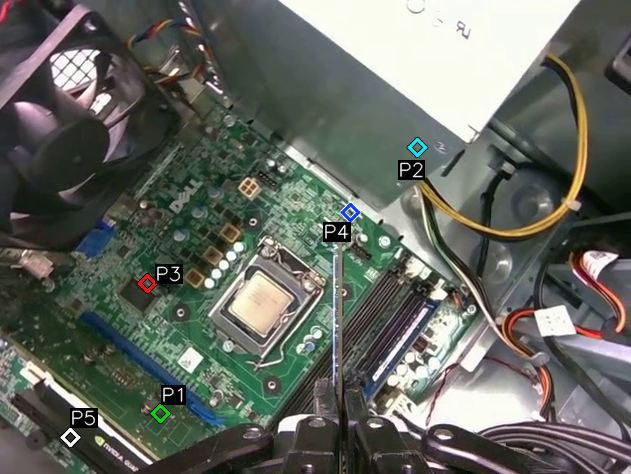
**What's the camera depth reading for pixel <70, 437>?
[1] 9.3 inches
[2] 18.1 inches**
[1] 9.3 inches

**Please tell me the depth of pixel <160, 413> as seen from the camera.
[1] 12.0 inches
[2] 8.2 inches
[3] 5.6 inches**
[2] 8.2 inches

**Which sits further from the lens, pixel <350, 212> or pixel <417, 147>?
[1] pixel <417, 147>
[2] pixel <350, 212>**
[2] pixel <350, 212>

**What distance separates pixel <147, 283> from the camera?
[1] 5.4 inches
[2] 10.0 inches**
[2] 10.0 inches

